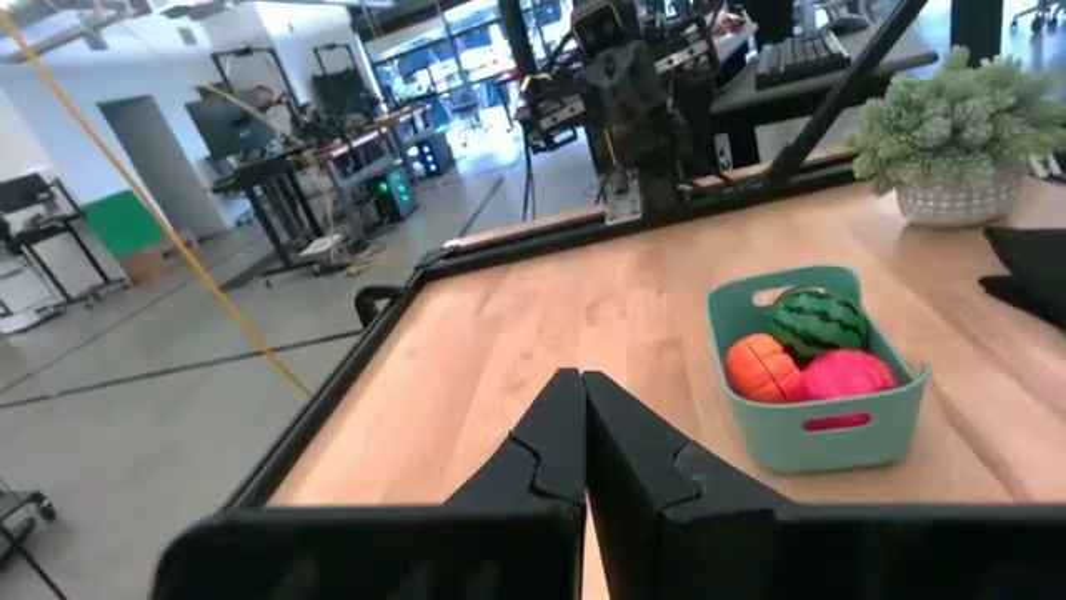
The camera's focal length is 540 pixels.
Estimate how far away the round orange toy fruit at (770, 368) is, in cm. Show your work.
True size ≈ 4.3 cm
Edge pixels: (725, 368), (797, 368)
Size in pixels = 797 − 725 = 72 px
Distance = focal length × true size ÷ size in pixels = 540 × 4.3 ÷ 72 = 32.2 cm
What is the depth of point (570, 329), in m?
0.544
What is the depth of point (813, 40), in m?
1.175
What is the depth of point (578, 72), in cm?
50.9
